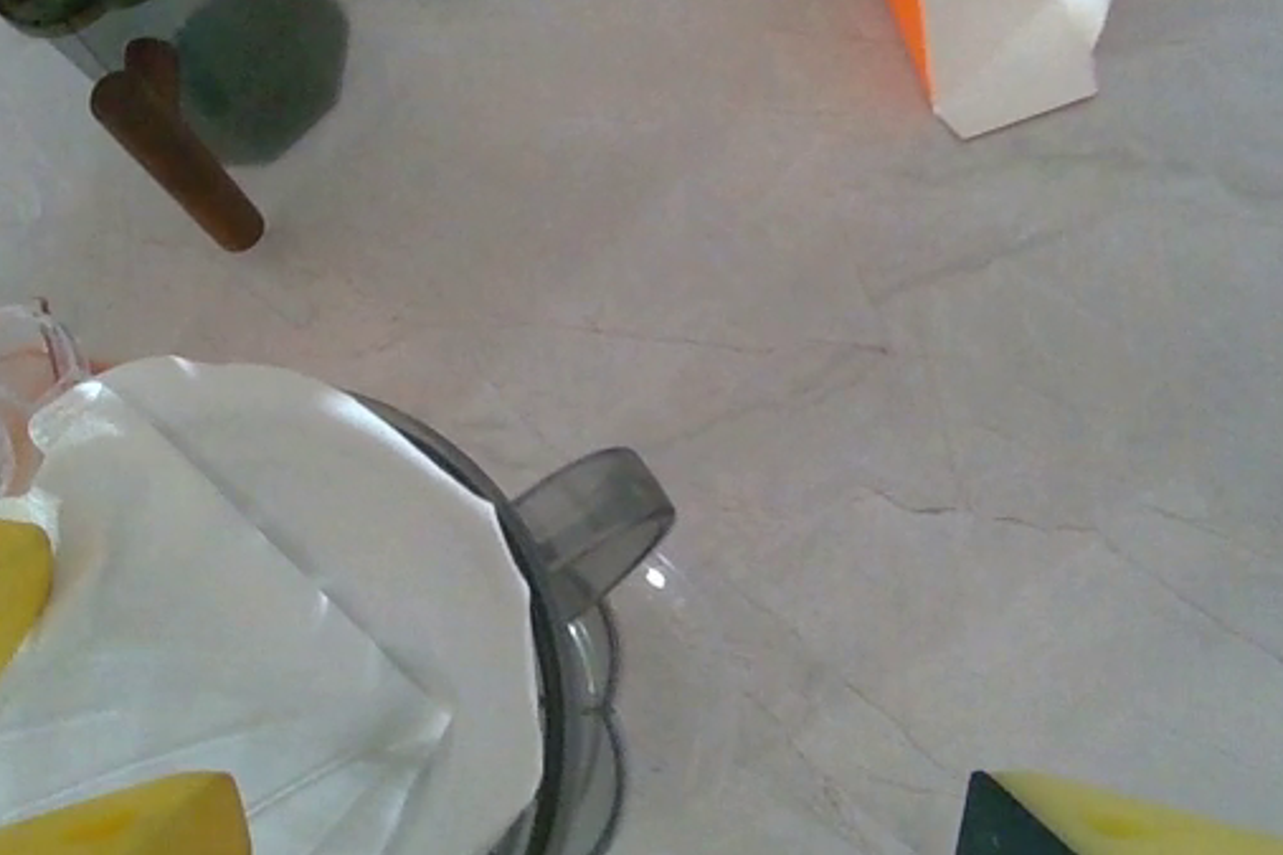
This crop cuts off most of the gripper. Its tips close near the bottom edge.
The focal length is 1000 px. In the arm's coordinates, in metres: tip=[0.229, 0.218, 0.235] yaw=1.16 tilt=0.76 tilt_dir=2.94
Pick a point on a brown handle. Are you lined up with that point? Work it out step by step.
Brown handle: at (173, 140)
Spot straight below the gripper: (748, 758)
Offset right in the picture ≈ -0.166 m
Offset up in the picture ≈ 0.192 m
Picture right, in the arm's axes = (cos(yaw), sin(yaw)) = (cos(1.16), sin(1.16)) = (0.399, 0.917)
Picture up, in the arm's axes = (-sin(yaw), cos(yaw)) = (-0.917, 0.399)
Move = offset right × picture right + offset up × picture up = -0.166 × (0.399, 0.917) + 0.192 × (-0.917, 0.399) = (-0.242, -0.076) m
Goal = tip + move = (0.229, 0.218) + (-0.242, -0.076) = (-0.013, 0.142) m
Length of the move = √((-0.242)² + (-0.076)²) = 0.254 m
Lined up (within 0.02 m)? 0.254 ≥ 0.02, so no
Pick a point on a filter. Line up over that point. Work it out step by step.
Filter: at (275, 600)
Spot straight below the gripper: (748, 758)
Offset right in the picture ≈ -0.051 m
Offset up in the picture ≈ 0.026 m
Picture right, in the arm's axes = (cos(yaw), sin(yaw)) = (cos(1.16), sin(1.16)) = (0.399, 0.917)
Picture up, in the arm's axes = (-sin(yaw), cos(yaw)) = (-0.917, 0.399)
Move = offset right × picture right + offset up × picture up = -0.051 × (0.399, 0.917) + 0.026 × (-0.917, 0.399) = (-0.044, -0.036) m
Goal = tip + move = (0.229, 0.218) + (-0.044, -0.036) = (0.185, 0.182) m
Length of the move = √((-0.044)² + (-0.036)²) = 0.057 m
Lined up before the move (within 0.02 m)? 0.057 ≥ 0.02, so no
